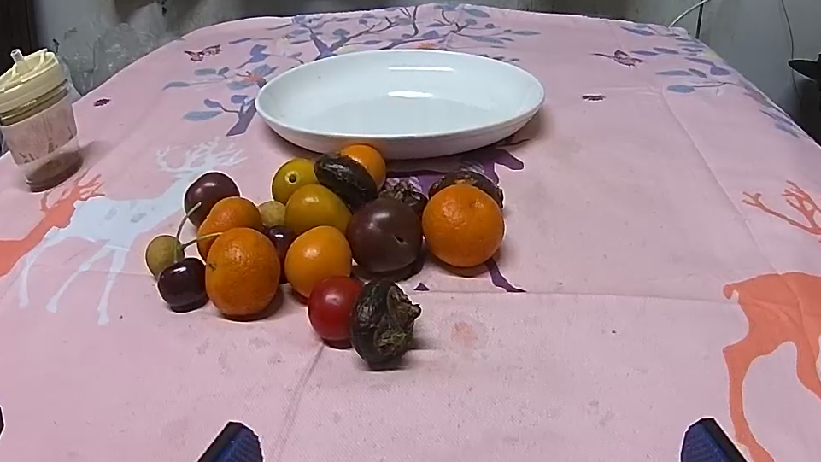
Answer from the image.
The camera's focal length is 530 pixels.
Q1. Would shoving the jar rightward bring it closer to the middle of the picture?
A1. yes

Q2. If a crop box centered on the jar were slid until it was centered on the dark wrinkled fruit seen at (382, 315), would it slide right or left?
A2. right

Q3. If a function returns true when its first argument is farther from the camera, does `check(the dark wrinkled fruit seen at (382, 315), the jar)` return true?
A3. no

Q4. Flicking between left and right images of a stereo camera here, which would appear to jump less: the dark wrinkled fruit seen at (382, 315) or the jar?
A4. the jar

